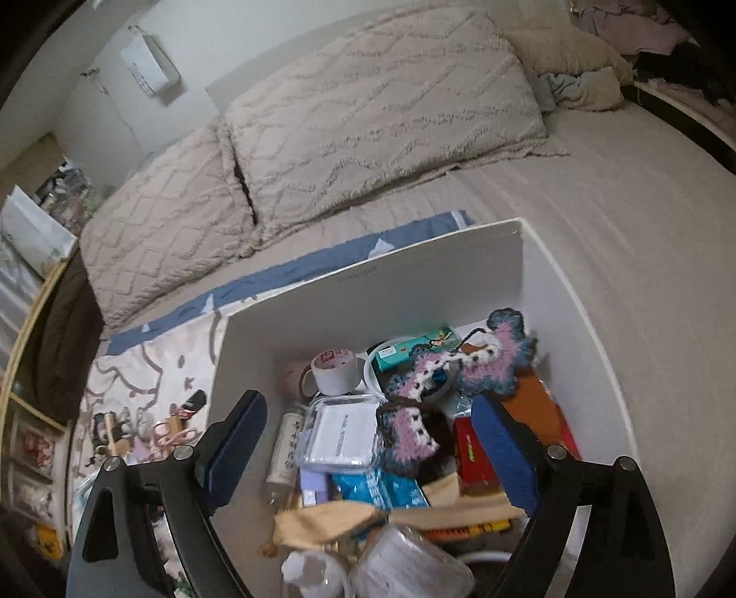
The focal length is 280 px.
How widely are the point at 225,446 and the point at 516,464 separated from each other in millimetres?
89

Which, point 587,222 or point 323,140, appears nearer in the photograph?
point 587,222

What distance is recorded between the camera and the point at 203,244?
1.809 feet

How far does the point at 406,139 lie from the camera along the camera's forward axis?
0.447m

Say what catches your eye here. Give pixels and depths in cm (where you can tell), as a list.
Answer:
- clear case [343,437]
- green packet [396,353]: 26.0 cm
- tape roll [336,370]: 26.1 cm

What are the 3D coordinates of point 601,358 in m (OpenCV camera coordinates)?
(0.116, 0.021, 0.108)

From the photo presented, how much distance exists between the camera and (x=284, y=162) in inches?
19.63

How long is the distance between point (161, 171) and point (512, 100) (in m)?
0.822

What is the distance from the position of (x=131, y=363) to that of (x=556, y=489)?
2.388ft

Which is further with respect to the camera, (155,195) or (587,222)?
(155,195)

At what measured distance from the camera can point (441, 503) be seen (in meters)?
0.170

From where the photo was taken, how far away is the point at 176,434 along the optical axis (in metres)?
0.308

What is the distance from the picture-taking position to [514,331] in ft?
0.653

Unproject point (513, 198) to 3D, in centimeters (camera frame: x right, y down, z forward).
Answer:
(22.0, -18.3, 37.3)

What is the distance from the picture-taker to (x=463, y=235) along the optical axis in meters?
0.189

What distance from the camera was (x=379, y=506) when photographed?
16.9 centimetres

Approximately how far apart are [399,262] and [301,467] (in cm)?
18.8

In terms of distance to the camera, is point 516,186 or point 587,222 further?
point 516,186
